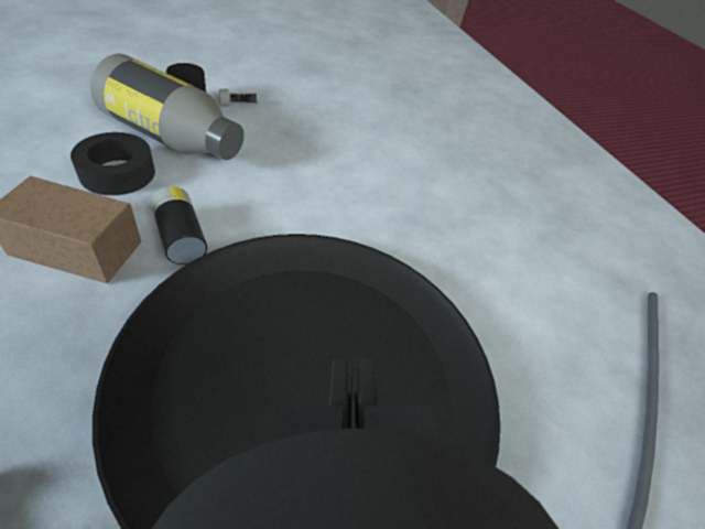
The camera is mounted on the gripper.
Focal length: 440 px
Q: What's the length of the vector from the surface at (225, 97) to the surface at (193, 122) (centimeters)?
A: Around 9.6 cm.
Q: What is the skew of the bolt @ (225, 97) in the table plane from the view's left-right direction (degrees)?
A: Around 14°.
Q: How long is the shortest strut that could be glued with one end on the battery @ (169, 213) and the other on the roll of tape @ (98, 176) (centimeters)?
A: Around 3.3 cm.
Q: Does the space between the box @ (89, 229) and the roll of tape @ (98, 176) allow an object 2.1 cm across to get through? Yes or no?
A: Yes.
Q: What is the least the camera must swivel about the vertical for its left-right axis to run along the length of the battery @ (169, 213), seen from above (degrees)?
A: Around 64°.
